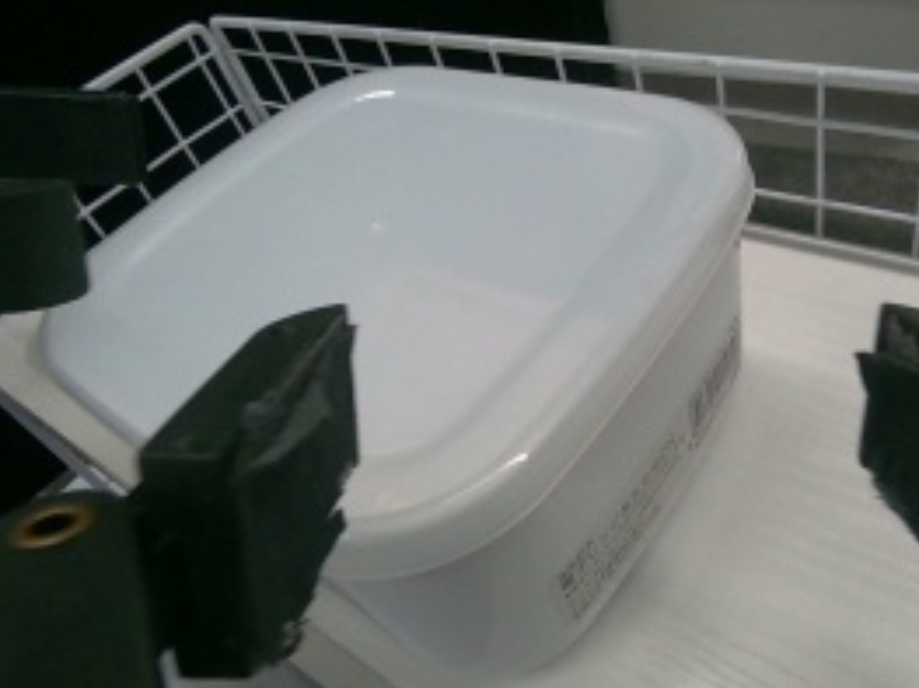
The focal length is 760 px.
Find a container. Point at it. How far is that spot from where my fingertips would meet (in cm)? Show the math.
Where the fingertips would meet: at (606, 368), depth ~ 11.2 cm
Container: at (508, 211), depth ~ 14.8 cm
Ahead = object depth - fingertip depth = 14.8 - 11.2 = 3.6 cm
Right of the fingertips ~ -1.6 cm
Down from the fingertips ~ -2.8 cm
Total distance = sqrt(ahead**2 + right**2 + down**2) = sqrt(3.6**2 + (-1.6)**2 + (-2.8)**2) = 4.8 cm
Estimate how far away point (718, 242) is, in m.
0.13
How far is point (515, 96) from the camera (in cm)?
17.5
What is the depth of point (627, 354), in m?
0.12
